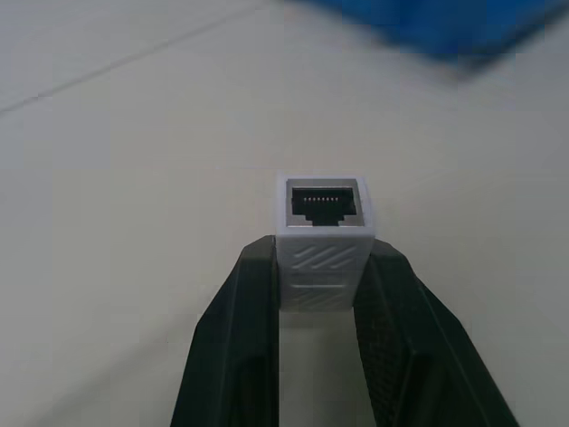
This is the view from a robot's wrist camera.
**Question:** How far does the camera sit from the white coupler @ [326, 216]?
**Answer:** From where the picture was taken, the white coupler @ [326, 216] is about 78 mm away.

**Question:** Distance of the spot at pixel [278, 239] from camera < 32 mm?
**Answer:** No.

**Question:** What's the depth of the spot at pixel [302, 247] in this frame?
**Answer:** The z-distance from the camera to the spot at pixel [302, 247] is 77 mm.

